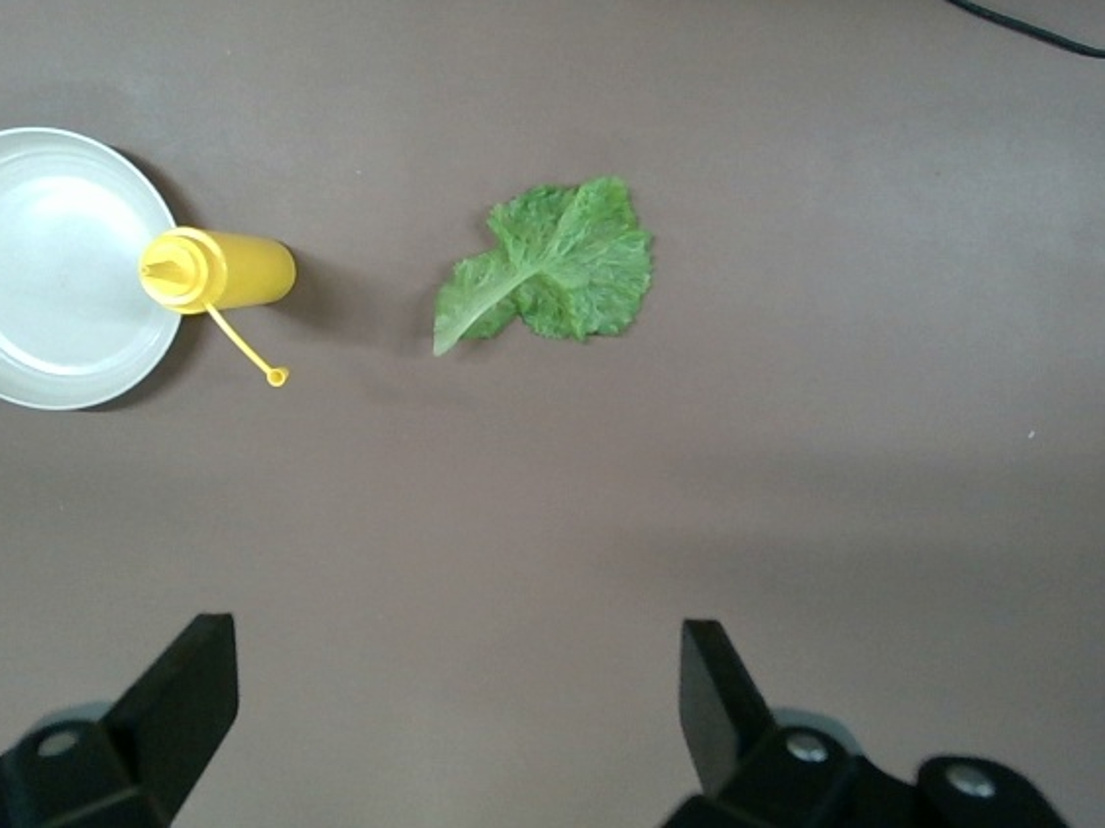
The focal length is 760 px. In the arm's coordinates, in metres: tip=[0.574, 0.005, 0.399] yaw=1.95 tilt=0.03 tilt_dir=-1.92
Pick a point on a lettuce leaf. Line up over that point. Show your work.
Lettuce leaf: pixel (550, 265)
Going straight down, the gripper lands at: (506, 387)
Offset right in the picture ~ 0.032 m
Offset up in the picture ~ 0.089 m
Picture right, in the arm's axes = (cos(yaw), sin(yaw)) = (cos(1.95), sin(1.95)) = (-0.370, 0.929)
Picture up, in the arm's axes = (-sin(yaw), cos(yaw)) = (-0.929, -0.370)
Move = offset right * picture right + offset up * picture up = 0.032 * (-0.370, 0.929) + 0.089 * (-0.929, -0.370) = (-0.095, -0.003) m
Goal = tip + move = (0.574, 0.005) + (-0.095, -0.003) = (0.479, 0.002) m
Length of the move = sqrt((-0.095)**2 + (-0.003)**2) = 0.095 m
Lined up already (within 0.02 m)? 0.095 >= 0.02, so no
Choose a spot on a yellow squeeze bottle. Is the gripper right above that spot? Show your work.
Yellow squeeze bottle: pixel (220, 269)
Going straight down, the gripper lands at: (506, 387)
Offset right in the picture ~ -0.153 m
Offset up in the picture ~ 0.087 m
Picture right, in the arm's axes = (cos(yaw), sin(yaw)) = (cos(1.95), sin(1.95)) = (-0.370, 0.929)
Picture up, in the arm's axes = (-sin(yaw), cos(yaw)) = (-0.929, -0.370)
Move = offset right * picture right + offset up * picture up = -0.153 * (-0.370, 0.929) + 0.087 * (-0.929, -0.370) = (-0.024, -0.174) m
Goal = tip + move = (0.574, 0.005) + (-0.024, -0.174) = (0.550, -0.169) m
Length of the move = sqrt((-0.024)**2 + (-0.174)**2) = 0.176 m
Lined up (within 0.02 m)? 0.176 >= 0.02, so no
